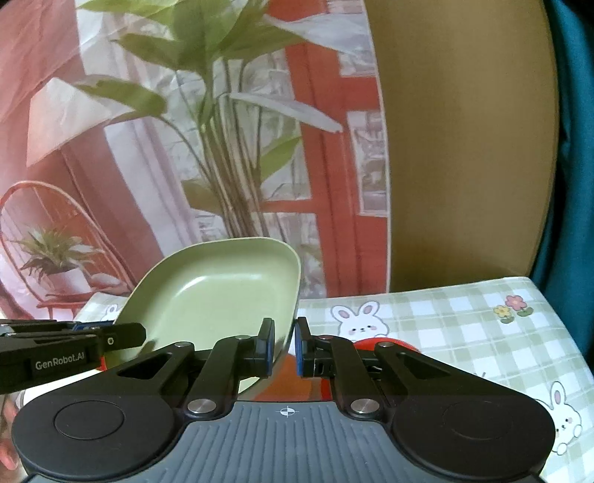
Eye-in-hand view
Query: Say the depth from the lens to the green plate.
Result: Roughly 19.9 centimeters from the viewpoint.
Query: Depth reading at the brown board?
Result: Roughly 33.0 centimeters.
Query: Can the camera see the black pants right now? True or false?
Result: False.
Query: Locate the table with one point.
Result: 464,327
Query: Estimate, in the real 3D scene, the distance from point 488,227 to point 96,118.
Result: roughly 67.6 centimeters
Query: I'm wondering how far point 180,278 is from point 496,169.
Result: My estimate is 46.7 centimeters.
